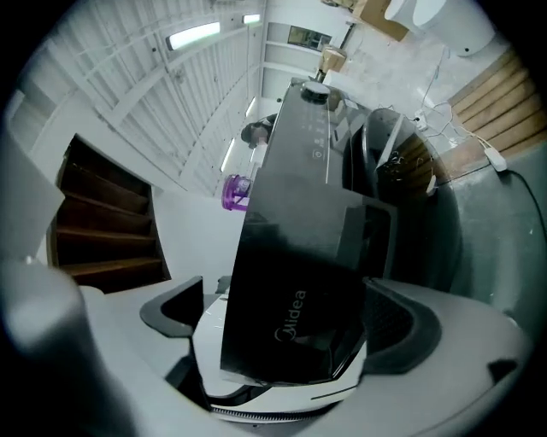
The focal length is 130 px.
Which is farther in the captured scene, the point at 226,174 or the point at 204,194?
the point at 226,174

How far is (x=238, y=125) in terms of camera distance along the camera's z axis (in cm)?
416.8

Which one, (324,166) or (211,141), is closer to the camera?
(324,166)

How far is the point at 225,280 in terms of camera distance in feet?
3.43

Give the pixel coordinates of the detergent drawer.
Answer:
(291, 290)

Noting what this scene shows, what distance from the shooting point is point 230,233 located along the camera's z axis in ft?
5.17

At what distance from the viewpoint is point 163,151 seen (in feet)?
4.99

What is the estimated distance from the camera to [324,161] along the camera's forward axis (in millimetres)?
178

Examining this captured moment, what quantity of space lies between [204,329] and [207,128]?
3.56 metres

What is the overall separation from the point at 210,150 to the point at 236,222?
102.36 inches

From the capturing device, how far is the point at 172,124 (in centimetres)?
146.1

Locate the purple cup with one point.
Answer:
[236,192]

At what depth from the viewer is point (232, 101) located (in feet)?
9.86

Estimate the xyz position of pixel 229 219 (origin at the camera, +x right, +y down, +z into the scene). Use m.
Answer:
(-0.617, 0.023, 1.625)

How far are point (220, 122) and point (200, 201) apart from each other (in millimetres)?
2783

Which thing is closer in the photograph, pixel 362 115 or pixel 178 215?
pixel 362 115

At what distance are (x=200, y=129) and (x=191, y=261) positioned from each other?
270.4 cm

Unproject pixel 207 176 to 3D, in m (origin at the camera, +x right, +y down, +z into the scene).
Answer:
(-1.935, -1.164, 3.253)

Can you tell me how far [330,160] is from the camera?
0.592 ft

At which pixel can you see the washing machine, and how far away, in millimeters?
(299, 162), 175 millimeters
